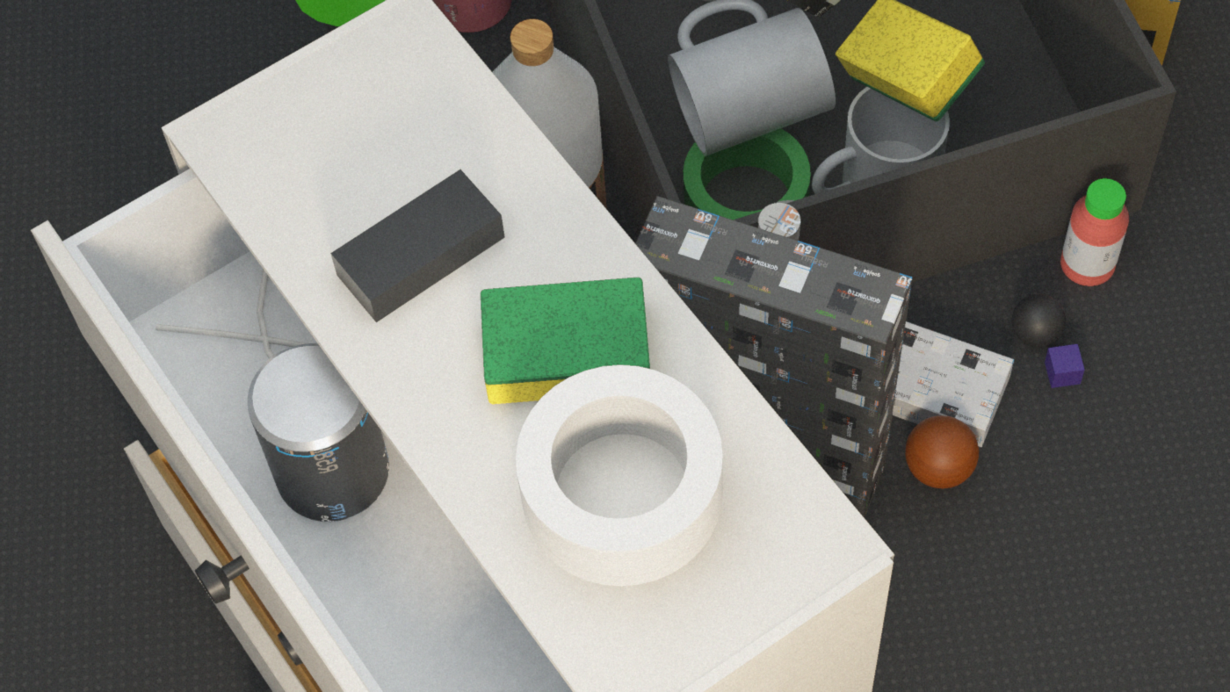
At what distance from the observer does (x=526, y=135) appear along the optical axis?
1441 millimetres

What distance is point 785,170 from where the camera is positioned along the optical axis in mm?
1926

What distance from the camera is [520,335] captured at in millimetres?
1336

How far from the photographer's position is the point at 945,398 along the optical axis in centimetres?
180.9

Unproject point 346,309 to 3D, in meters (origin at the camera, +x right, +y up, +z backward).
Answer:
(-0.161, 0.022, -1.385)

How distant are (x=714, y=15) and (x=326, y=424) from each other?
775mm

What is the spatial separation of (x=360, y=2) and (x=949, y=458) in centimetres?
58.7

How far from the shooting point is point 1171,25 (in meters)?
1.928

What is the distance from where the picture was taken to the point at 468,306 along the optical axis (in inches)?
54.42

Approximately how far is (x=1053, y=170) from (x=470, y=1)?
52.8 centimetres

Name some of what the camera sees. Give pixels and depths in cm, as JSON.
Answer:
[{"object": "sponge", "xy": [910, 58], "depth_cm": 182.6}, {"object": "bottle", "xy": [1096, 234], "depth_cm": 182.3}]

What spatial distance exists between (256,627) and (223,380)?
194mm

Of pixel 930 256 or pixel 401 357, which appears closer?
pixel 401 357

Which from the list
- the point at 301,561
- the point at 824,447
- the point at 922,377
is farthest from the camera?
the point at 922,377

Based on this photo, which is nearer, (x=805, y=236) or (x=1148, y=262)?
(x=805, y=236)

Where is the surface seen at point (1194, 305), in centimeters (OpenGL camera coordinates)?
(47.2, 3.3, -187.5)

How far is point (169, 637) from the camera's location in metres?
1.769

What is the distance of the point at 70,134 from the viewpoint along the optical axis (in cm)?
200.0
